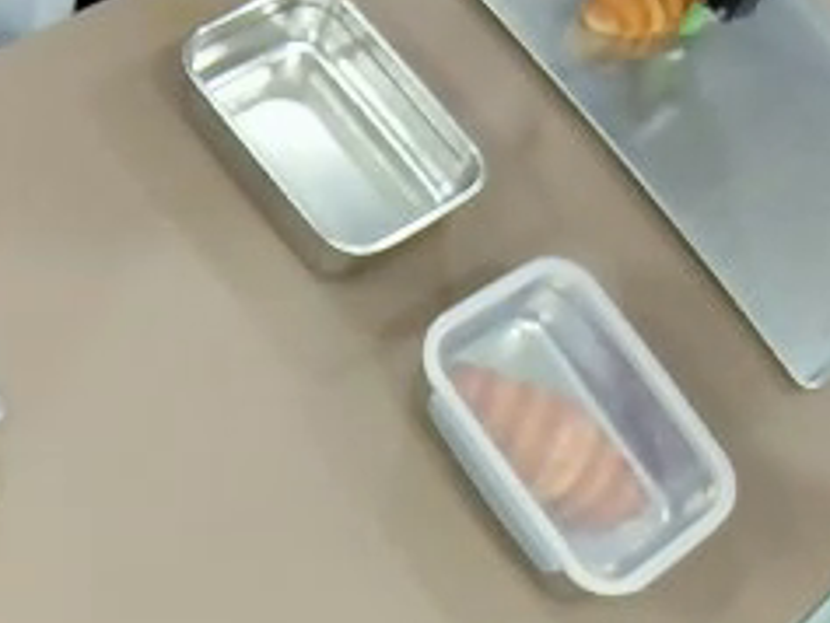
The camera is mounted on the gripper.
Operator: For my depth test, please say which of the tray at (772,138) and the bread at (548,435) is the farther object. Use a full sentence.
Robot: Seen from the camera, of the tray at (772,138) and the bread at (548,435) the further one is the tray.
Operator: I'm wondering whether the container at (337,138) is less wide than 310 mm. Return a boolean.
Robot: true
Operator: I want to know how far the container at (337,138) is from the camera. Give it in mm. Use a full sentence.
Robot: In this image, the depth of the container at (337,138) is roughly 813 mm.
